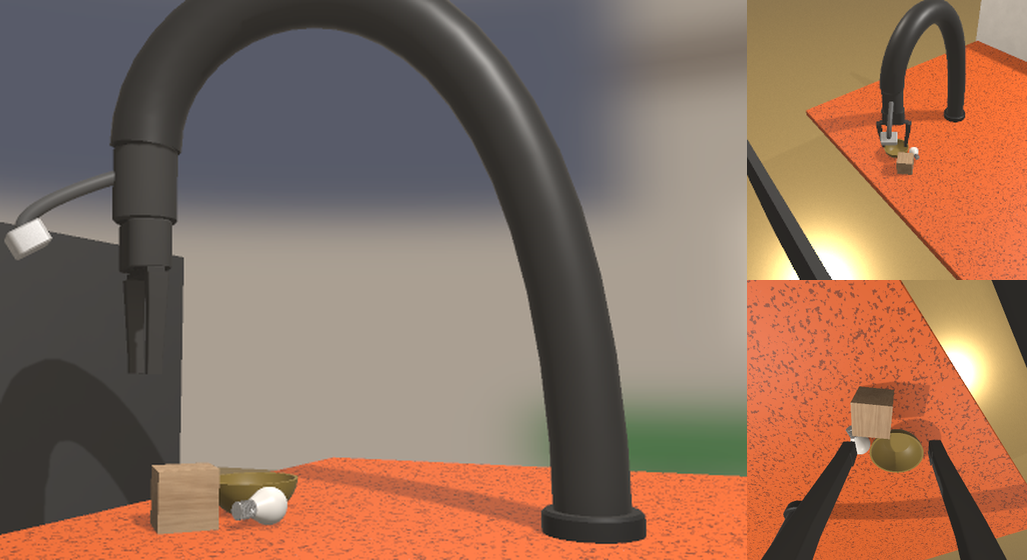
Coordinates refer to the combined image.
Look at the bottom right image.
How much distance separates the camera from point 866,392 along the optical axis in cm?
25.7

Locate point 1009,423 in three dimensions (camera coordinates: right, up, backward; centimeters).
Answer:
(72.9, -1.7, -97.3)

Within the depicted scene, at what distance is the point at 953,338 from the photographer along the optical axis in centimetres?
75.9

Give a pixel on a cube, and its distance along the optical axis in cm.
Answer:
(872, 412), 23.4 cm

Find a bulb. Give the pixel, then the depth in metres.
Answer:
(859,442), 0.299 metres

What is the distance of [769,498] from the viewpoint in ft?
1.489

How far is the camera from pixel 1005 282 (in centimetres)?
56.5

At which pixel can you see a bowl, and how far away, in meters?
(897, 451), 0.337 meters

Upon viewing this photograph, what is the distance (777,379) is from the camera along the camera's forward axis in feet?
0.918

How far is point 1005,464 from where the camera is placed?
0.341 metres

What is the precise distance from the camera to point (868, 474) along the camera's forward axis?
1.262ft

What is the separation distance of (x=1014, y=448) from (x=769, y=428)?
1.293 m

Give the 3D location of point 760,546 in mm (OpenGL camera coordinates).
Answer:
(-402, -405, -606)

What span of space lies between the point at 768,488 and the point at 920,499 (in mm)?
356

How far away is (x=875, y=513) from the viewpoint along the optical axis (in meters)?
0.468
